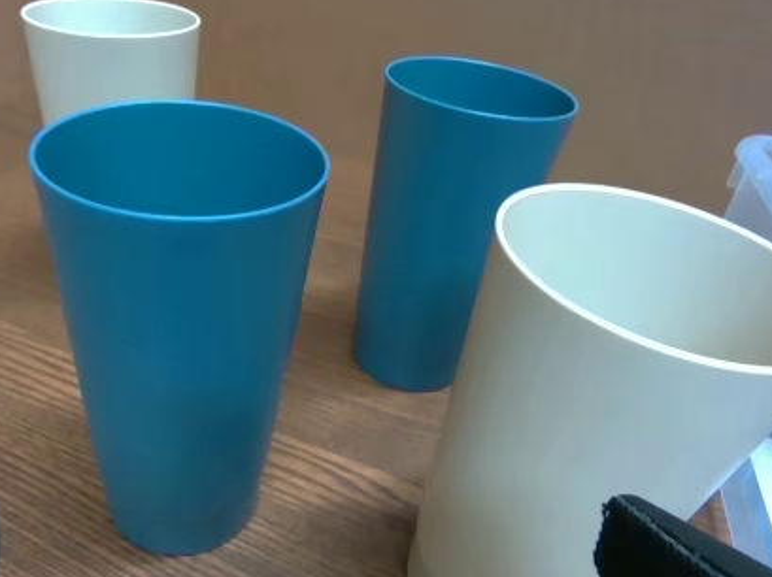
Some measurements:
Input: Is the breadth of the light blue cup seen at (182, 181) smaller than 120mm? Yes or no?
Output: yes
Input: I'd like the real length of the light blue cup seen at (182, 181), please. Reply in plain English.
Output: The true length of the light blue cup seen at (182, 181), not its pixel size, is 163mm.
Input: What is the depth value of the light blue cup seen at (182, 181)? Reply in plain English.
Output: The estimated depth of the light blue cup seen at (182, 181) from the camera is 236mm.
